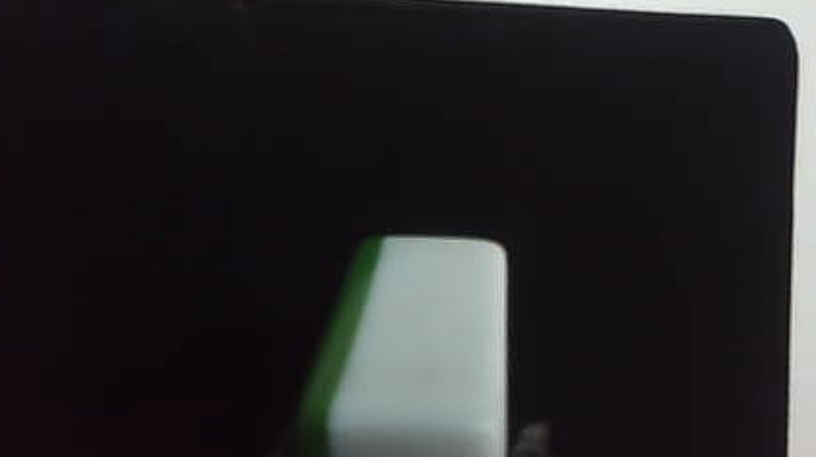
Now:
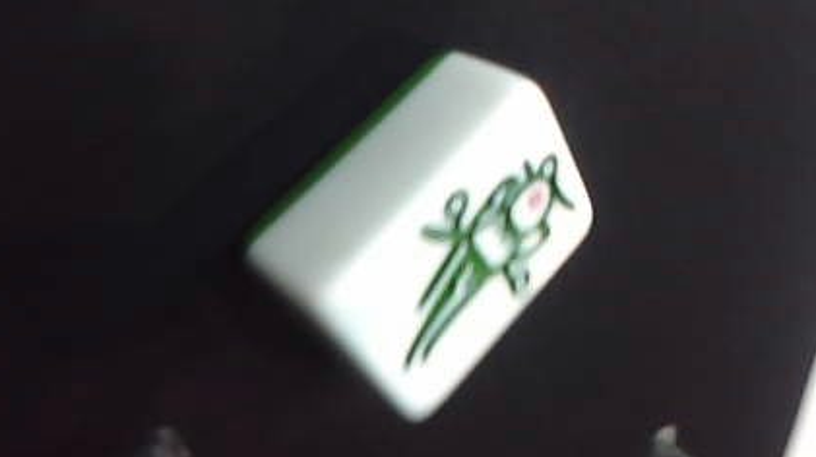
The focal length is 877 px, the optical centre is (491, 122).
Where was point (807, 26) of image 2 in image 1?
[637, 188]
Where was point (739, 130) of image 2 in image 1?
[579, 307]
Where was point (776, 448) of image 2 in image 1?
out of view
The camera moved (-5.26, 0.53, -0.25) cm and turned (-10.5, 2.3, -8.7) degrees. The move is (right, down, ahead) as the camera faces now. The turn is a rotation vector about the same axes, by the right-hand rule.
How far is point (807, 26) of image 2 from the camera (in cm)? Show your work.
In image 1: (637, 188)
Lens distortion: small
Corrected for the turn = (637, 188) rotated by (10.5, -2.3, 8.7) degrees = (602, 46)
Shift in x = 602 − 807 = -205 px
Pixels from centre = 602 − 491 = 111 px
Depth = (focal length × move right − pixels from centre × move ahead) / shift = (877 × (-5.26) − 111 × (-0.25)) / (-205) = (-4613.02 − (-27.75)) / (-205) = -4585.27 / (-205) = 22.4 cm
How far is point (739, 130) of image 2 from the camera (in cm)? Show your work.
In image 1: (579, 307)
Lens distortion: small
Corrected for the turn = (579, 307) rotated by (10.5, -2.3, 8.7) degrees = (526, 152)
Shift in x = 526 − 739 = -213 px
Pixels from centre = 526 − 491 = 35 px
Depth = (focal length × move right − pixels from centre × move ahead) / shift = (877 × (-5.26) − 35 × (-0.25)) / (-213) = (-4613.02 − (-8.75)) / (-213) = -4604.27 / (-213) = 21.6 cm
